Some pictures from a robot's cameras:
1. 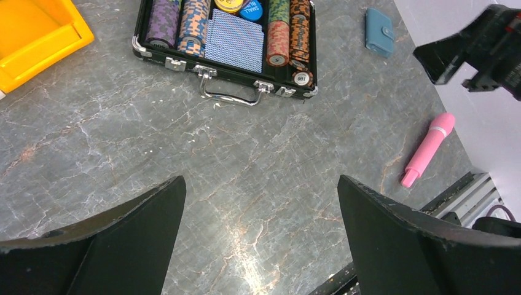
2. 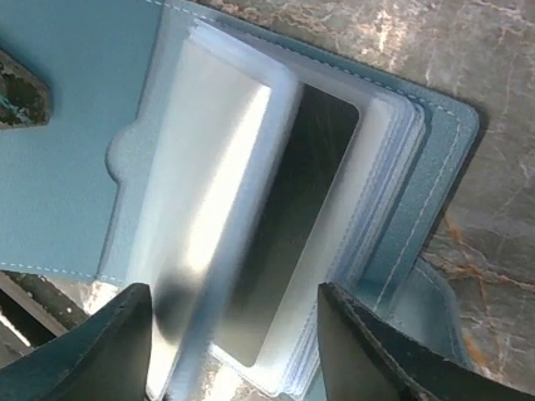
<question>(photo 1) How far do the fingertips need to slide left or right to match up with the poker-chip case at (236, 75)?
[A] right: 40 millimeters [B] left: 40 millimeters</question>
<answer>[B]</answer>
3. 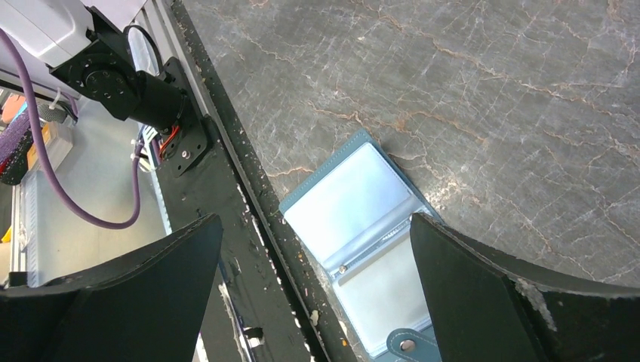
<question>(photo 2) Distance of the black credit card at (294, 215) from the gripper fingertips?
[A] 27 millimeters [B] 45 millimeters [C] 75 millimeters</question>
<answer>[A]</answer>
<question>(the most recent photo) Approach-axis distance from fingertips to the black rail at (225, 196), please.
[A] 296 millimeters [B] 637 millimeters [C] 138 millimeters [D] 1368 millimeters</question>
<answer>[C]</answer>
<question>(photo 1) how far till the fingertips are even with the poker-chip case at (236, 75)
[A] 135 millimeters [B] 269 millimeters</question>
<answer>[B]</answer>
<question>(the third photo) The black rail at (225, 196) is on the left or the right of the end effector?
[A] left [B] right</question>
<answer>[A]</answer>
